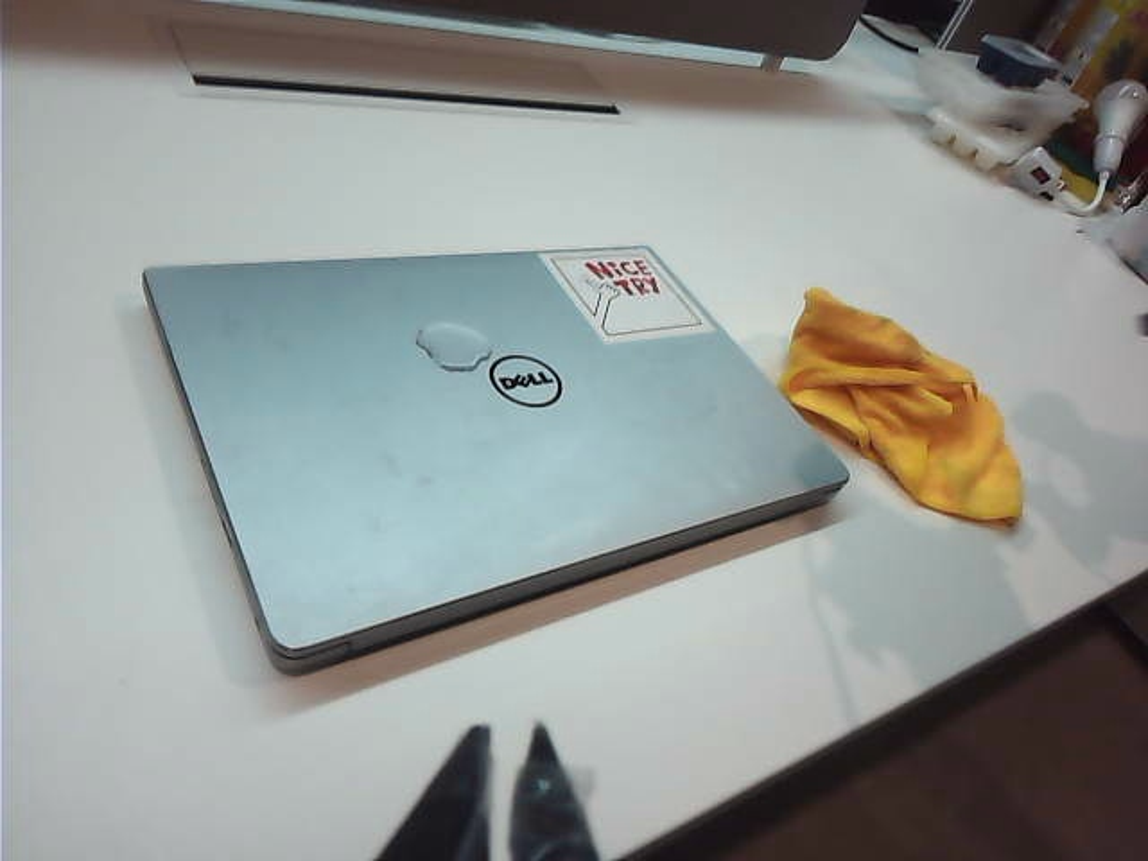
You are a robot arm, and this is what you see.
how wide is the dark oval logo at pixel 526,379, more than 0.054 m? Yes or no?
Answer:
No.
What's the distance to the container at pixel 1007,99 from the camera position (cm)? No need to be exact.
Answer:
97 cm.
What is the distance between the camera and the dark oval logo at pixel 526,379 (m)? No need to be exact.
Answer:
0.44 m.
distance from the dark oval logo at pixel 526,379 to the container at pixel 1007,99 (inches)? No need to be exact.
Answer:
33 in.
